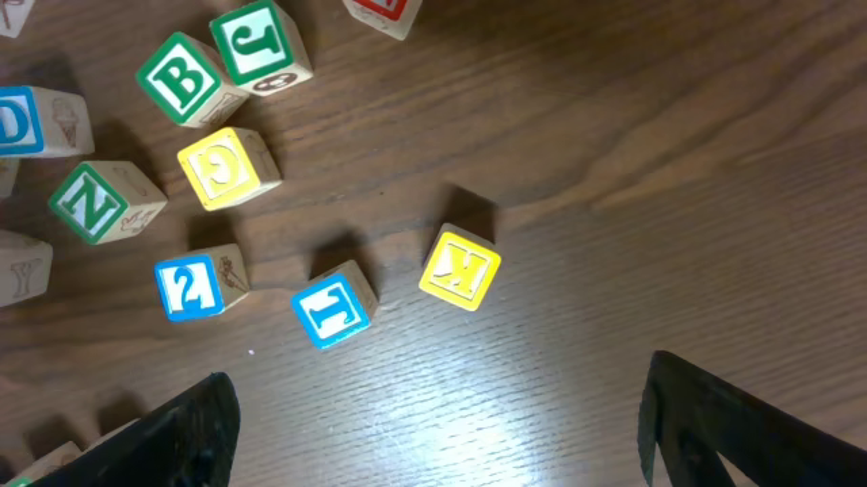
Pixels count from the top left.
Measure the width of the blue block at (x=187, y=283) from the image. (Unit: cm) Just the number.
2.9
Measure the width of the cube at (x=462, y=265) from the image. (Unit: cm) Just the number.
3.2
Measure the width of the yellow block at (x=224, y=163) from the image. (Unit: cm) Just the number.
3.9
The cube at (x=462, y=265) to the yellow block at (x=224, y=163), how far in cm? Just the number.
11.9
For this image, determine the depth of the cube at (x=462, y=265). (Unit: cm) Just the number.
20.4
